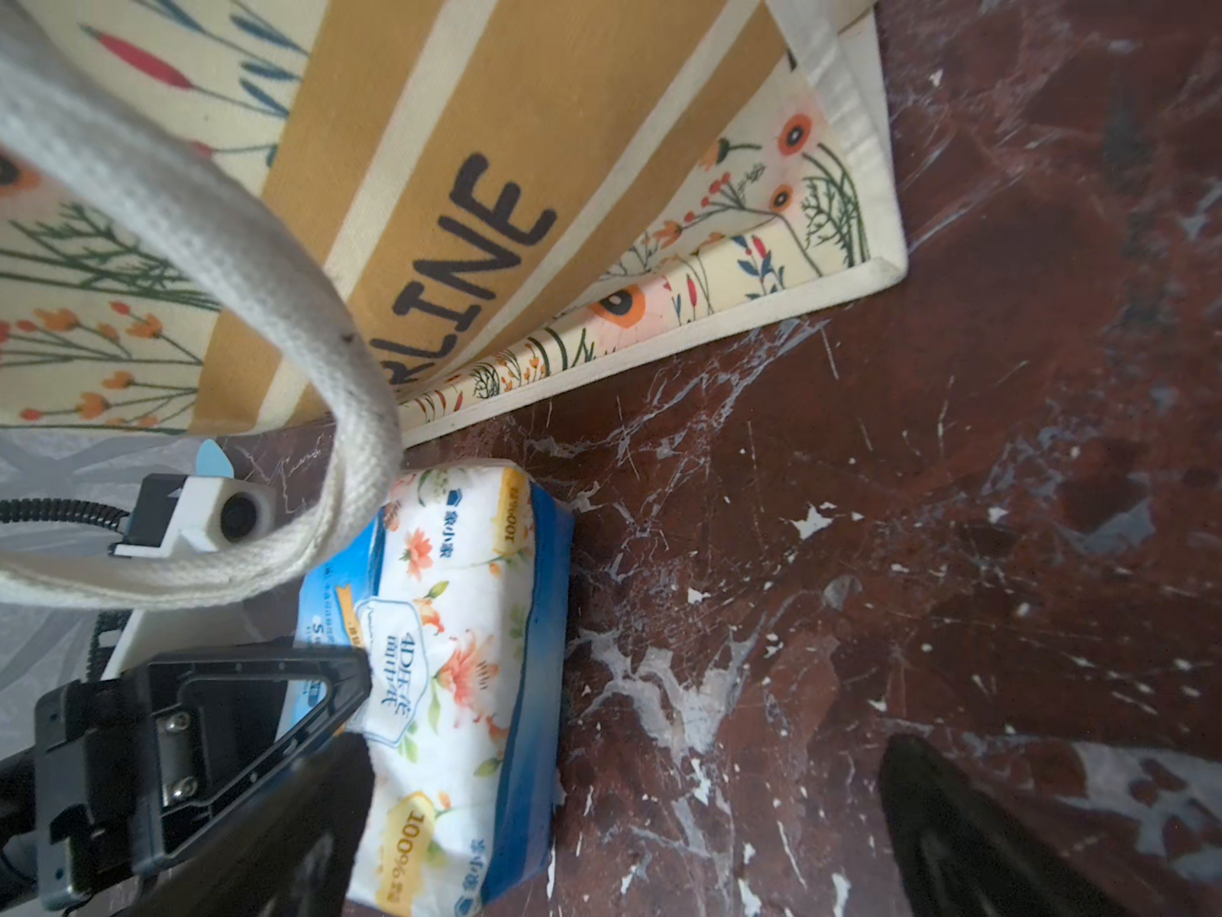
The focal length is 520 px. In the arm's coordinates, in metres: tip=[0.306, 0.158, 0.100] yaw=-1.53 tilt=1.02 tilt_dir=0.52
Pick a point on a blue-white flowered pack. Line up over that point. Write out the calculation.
Blue-white flowered pack: at (452, 675)
Where the gripper would land: (799, 731)
Offset right in the picture ≈ -0.086 m
Offset up in the picture ≈ 0.016 m
Picture right, in the arm's axes = (cos(yaw), sin(yaw)) = (cos(-1.53), sin(-1.53)) = (0.041, -0.999)
Picture up, in the arm's axes = (-sin(yaw), cos(yaw)) = (0.999, 0.041)
Move = offset right * picture right + offset up * picture up = -0.086 * (0.041, -0.999) + 0.016 * (0.999, 0.041) = (0.012, 0.087) m
Goal = tip + move = (0.306, 0.158) + (0.012, 0.087) = (0.318, 0.245) m
Distance to move = sqrt(0.012^2 + 0.087^2) = 0.088 m
Lined up already (within 0.02 m)? 0.088 >= 0.02, so no
